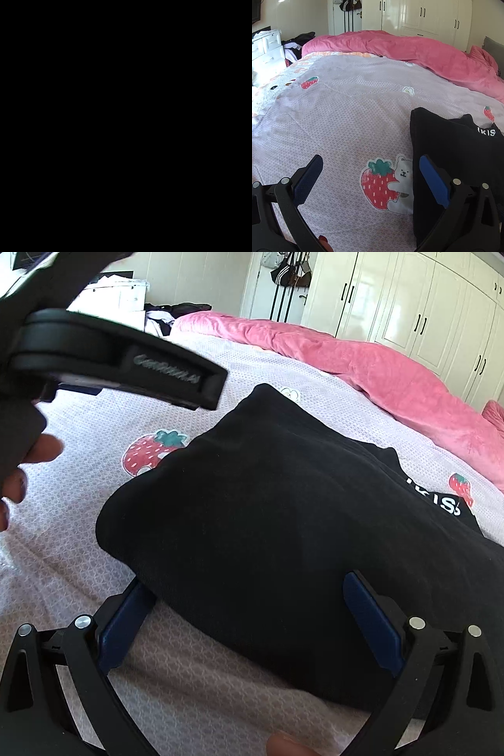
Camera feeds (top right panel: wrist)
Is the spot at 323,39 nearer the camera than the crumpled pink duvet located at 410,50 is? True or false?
False
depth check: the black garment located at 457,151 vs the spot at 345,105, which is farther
The spot at 345,105
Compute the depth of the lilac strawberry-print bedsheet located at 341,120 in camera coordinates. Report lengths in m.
About 0.206 meters
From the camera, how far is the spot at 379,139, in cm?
About 18.9 centimeters
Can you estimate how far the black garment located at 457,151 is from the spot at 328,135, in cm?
About 20.9 centimeters
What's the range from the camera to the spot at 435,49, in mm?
About 390 millimeters
